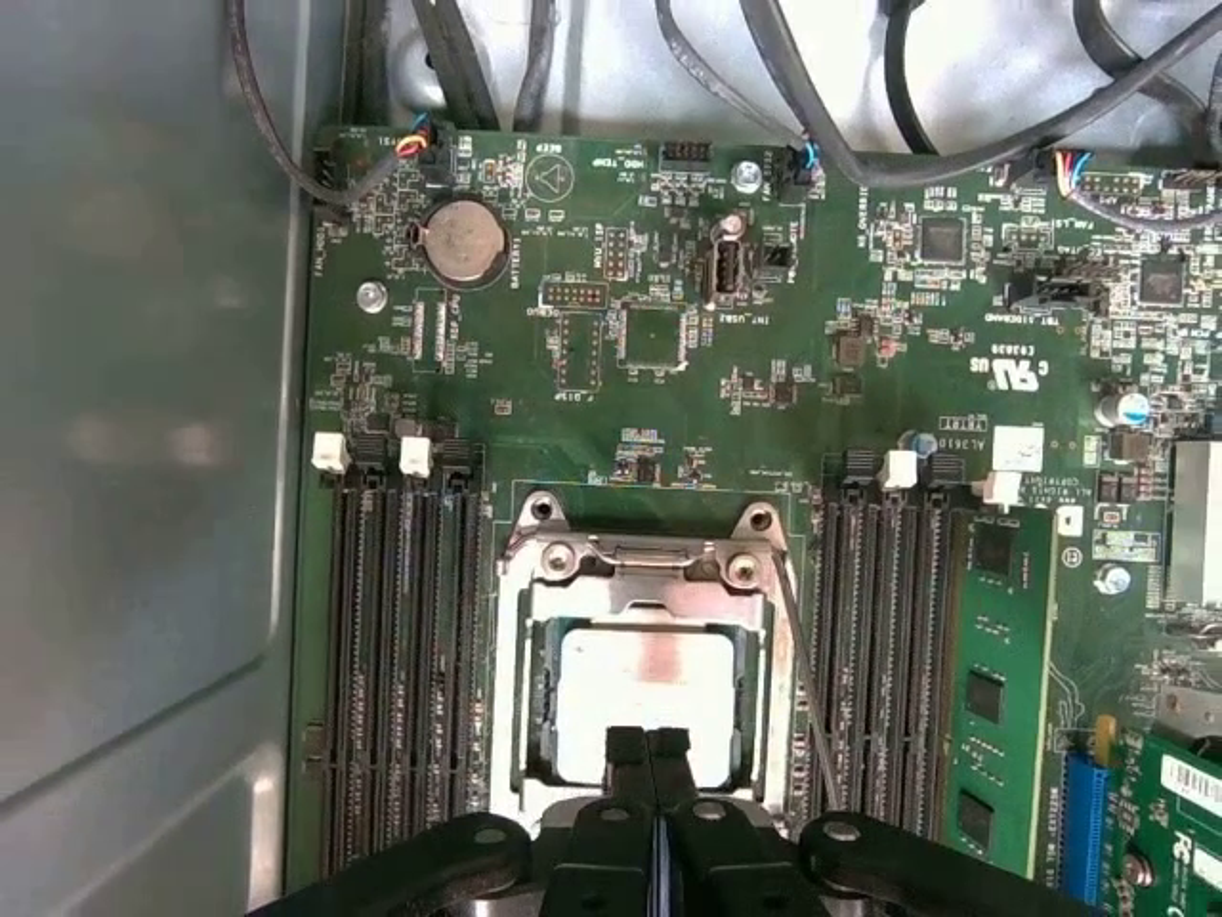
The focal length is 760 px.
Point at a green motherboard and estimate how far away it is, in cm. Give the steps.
Location: (669, 339)
Edge pixels: (300, 506), (1167, 536)
Apparent size = sqrt((1167 - 300)**2 + (536 - 506)**2) = 868 px
Real size ~ 22.4 cm
Distance from the camera = focal length * real size / apparent size = 760 * 22.4 / 868 = 19.6 cm
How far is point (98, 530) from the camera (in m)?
0.121
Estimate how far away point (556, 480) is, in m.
0.194
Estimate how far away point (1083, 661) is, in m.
0.196
